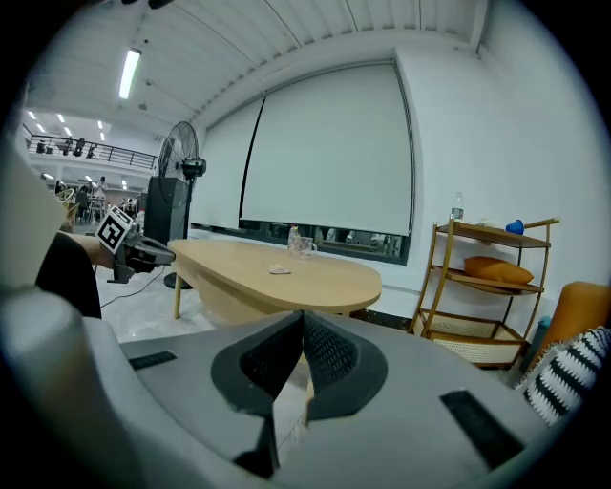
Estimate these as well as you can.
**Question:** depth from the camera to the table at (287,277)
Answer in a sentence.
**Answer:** It's 13.2 inches away.

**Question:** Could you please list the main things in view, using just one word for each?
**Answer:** Table, fan, shelf, bottle, blinds, gripper

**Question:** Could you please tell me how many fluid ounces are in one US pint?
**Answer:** 16 US fluid ounces

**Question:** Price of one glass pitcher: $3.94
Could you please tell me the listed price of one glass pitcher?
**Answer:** One glass pitcher is listed at $3.94.

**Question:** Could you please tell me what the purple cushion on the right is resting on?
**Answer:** The cushion is actually orange, and it is resting on the middle shelf of the rack.

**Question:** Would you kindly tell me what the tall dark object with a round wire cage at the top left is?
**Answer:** It is a standing fan.

